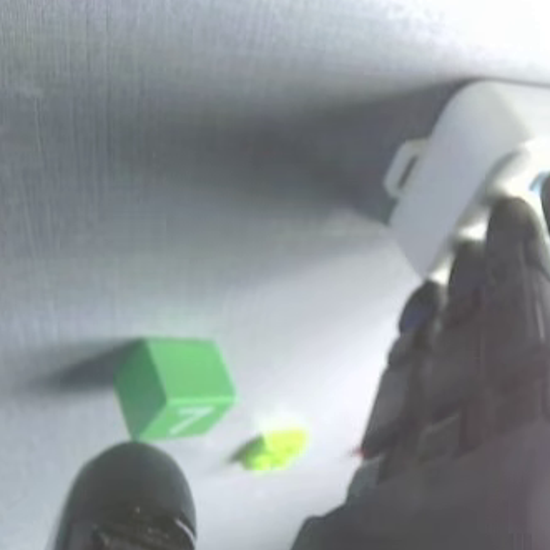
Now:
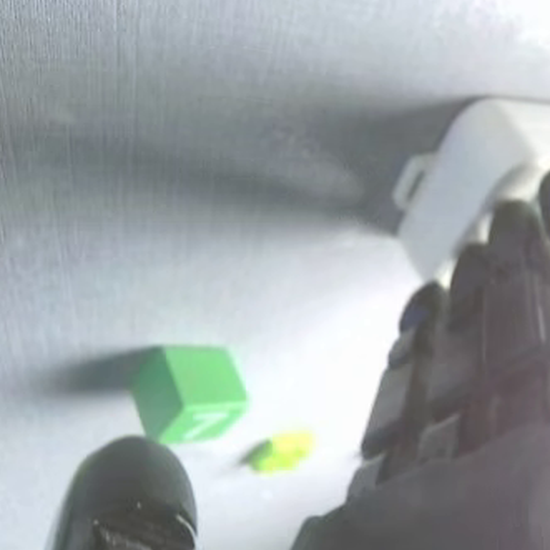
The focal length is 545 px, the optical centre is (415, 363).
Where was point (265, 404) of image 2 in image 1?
[254, 400]
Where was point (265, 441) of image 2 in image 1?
[256, 437]
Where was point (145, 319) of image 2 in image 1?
[126, 310]
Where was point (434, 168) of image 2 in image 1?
[426, 154]
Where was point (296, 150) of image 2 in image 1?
[281, 131]
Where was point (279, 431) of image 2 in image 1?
[271, 427]
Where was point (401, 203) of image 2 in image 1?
[392, 191]
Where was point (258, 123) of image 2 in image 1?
[239, 101]
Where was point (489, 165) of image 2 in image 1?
[482, 152]
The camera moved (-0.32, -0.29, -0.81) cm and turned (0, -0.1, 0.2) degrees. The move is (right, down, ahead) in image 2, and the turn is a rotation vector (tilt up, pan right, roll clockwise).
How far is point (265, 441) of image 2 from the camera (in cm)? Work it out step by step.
Match in image 1: (256, 437)
Lens distortion: small
Corrected for the turn = (256, 437) rotated by (0, 0.1, -0.2) degrees = (257, 438)
Parallax in x = 257 − 265 = -8 px, too small to triangulate
Depth by eye ≈ 39.4 cm
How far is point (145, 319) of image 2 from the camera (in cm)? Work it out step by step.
Match in image 1: (126, 310)
Lens distortion: small
Corrected for the turn = (126, 310) rotated by (0, 0.1, -0.2) degrees = (127, 311)
Parallax in x = 127 − 145 = -18 px
Pixels from centre = 127 − 415 = -288 px
Depth = (focal length × move right − pixels from centre × move ahead) / parallax = (545 × (-0.32) − (-288) × (-0.81)) / (-18) = (-174.4 − 233.28) / (-18) = -407.68 / (-18) = 22.6 cm
